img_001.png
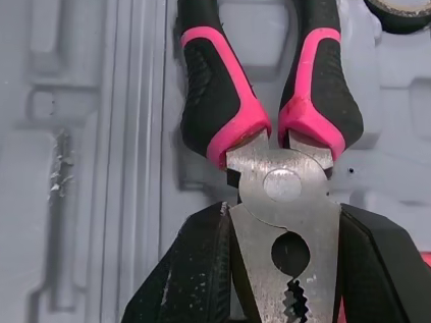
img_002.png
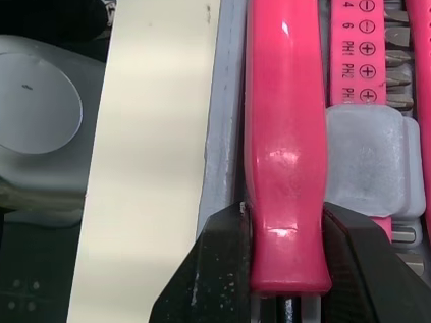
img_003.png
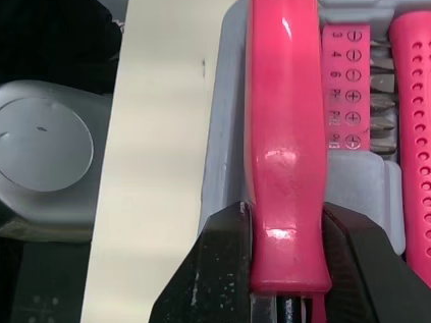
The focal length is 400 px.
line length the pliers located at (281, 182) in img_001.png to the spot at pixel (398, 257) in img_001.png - 36 mm
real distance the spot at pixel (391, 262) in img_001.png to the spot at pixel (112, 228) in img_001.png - 86 mm
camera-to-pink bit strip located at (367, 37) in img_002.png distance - 115 mm
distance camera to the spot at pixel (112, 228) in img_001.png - 125 mm
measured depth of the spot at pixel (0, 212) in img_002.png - 234 mm
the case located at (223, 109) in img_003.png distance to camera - 128 mm
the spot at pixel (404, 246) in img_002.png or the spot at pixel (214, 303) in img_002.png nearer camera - the spot at pixel (214, 303) in img_002.png
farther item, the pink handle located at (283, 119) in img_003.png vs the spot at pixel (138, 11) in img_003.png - the spot at pixel (138, 11) in img_003.png
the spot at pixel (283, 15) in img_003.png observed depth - 103 mm
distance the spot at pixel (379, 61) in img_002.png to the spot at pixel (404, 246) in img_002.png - 53 mm
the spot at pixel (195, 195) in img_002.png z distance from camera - 124 mm
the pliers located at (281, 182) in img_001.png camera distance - 96 mm
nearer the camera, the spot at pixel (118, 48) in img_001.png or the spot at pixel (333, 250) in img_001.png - the spot at pixel (333, 250) in img_001.png
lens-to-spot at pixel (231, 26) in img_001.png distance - 144 mm
